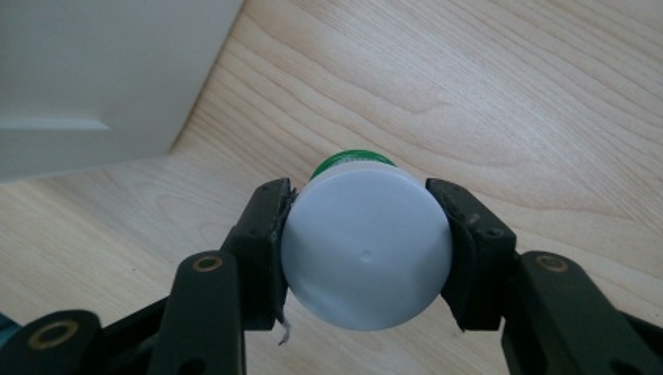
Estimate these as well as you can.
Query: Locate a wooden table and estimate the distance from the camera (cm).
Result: [501, 86], 16.6 cm
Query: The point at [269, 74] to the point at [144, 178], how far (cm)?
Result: Somewhere around 9.3 cm.
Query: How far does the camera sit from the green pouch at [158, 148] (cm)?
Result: This image doesn't seem to have a green pouch in it.
